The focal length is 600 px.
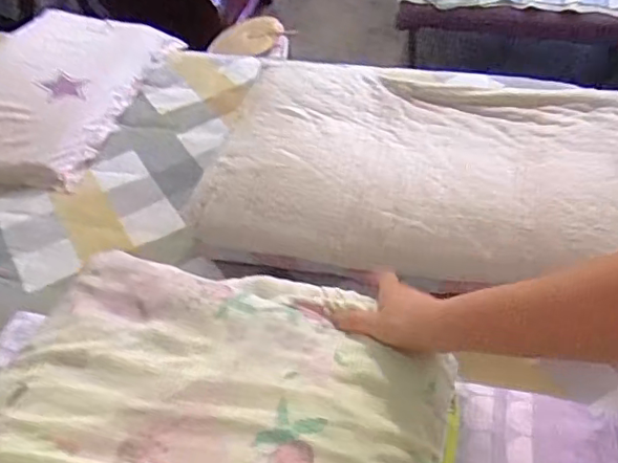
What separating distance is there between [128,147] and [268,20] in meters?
1.005

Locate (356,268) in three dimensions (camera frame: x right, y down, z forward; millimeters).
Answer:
(86, 65, 1076)

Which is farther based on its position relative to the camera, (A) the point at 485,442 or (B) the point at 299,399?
(A) the point at 485,442

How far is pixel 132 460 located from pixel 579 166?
883mm

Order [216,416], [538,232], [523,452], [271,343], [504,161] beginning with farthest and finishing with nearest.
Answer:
[504,161]
[538,232]
[523,452]
[271,343]
[216,416]

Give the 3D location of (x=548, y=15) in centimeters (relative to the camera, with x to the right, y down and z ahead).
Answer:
(82.1, -74.4, 194.8)

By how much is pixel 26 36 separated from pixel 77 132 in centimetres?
38.5

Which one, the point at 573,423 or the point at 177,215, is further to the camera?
the point at 177,215

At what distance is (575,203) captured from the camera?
98.6cm

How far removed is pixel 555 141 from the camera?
1.091 meters

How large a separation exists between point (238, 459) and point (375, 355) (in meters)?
0.151

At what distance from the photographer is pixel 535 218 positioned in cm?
98.5

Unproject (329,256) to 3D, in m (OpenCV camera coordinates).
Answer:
(0.039, 0.042, 1.066)

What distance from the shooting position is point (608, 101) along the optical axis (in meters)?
1.148

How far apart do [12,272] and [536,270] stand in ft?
3.365

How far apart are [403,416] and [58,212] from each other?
1.097 m

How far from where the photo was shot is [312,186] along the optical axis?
1.104 m

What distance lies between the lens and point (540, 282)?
0.500 meters

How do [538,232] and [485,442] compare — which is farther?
[538,232]

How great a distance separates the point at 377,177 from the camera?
1109 mm

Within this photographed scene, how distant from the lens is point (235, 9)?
7.950ft

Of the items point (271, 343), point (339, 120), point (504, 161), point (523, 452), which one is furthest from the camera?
point (339, 120)

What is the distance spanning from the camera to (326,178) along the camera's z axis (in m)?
1.114
